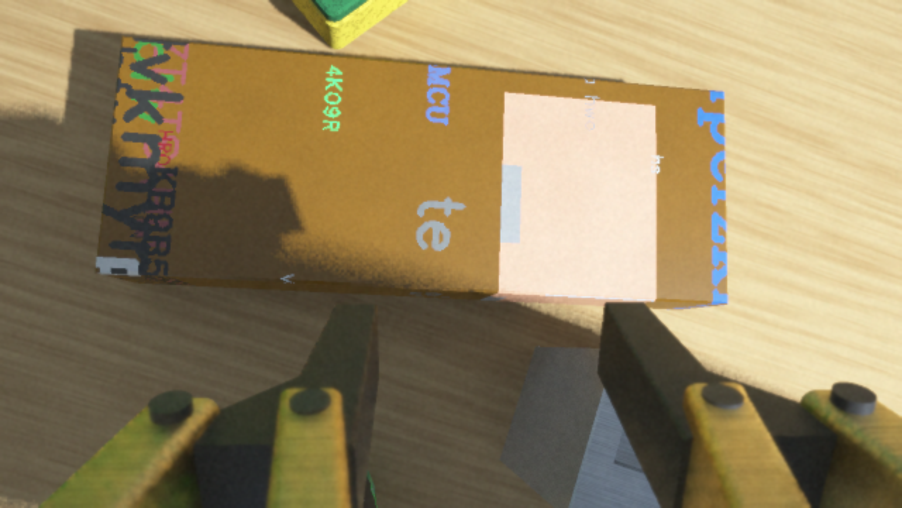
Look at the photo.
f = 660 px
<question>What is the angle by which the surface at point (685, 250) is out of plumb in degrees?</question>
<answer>90</answer>
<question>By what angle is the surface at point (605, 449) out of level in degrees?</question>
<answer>0</answer>
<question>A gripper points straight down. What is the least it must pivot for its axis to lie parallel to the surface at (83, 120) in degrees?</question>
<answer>90</answer>
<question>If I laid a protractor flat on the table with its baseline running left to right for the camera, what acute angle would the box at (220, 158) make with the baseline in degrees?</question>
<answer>2</answer>
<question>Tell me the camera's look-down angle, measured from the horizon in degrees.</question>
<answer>80</answer>
